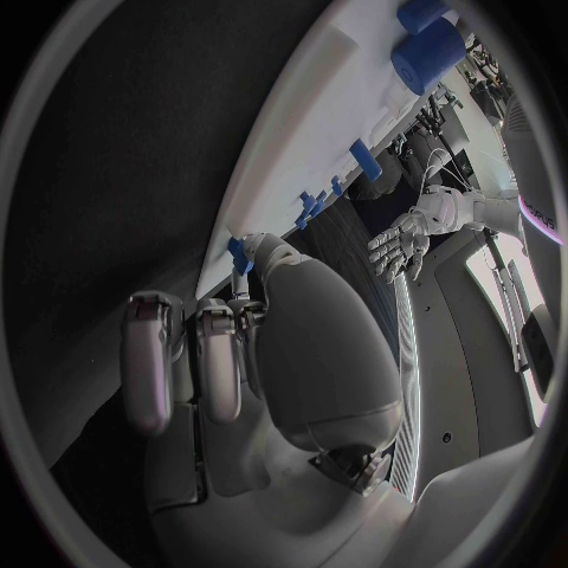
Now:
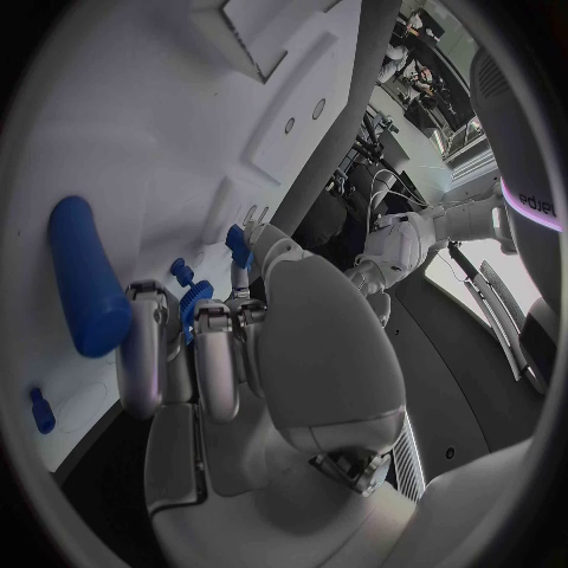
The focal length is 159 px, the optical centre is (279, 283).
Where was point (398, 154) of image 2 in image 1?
[458, 133]
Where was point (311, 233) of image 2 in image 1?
[365, 185]
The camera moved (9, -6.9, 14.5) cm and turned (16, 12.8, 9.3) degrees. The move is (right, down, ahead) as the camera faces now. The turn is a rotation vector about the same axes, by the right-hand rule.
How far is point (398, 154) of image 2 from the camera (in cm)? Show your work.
Match in image 1: (458, 133)
Lens distortion: too large to triangulate
Depth by eye ≈ 102.0 cm
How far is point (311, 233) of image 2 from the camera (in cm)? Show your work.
Match in image 1: (365, 185)
Lens distortion: too large to triangulate
Depth by eye ≈ 135.7 cm
